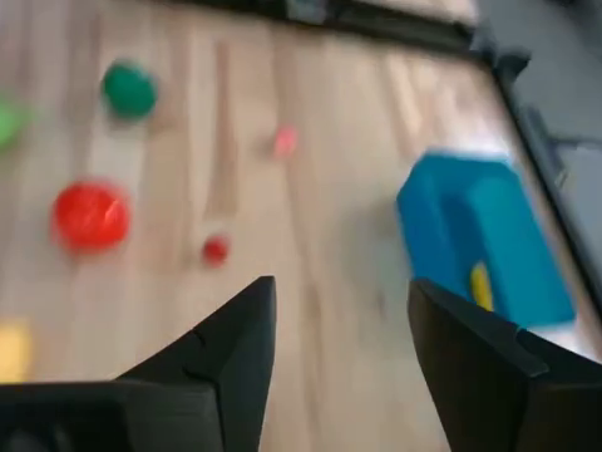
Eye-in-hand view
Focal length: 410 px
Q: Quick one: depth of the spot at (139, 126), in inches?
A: 15.4
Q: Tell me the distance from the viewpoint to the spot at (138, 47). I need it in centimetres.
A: 43.4
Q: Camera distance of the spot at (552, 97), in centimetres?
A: 231.0
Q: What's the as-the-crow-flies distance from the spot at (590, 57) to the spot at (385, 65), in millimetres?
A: 2988
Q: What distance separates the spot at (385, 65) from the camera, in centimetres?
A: 54.9
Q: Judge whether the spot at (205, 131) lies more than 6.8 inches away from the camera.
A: Yep.
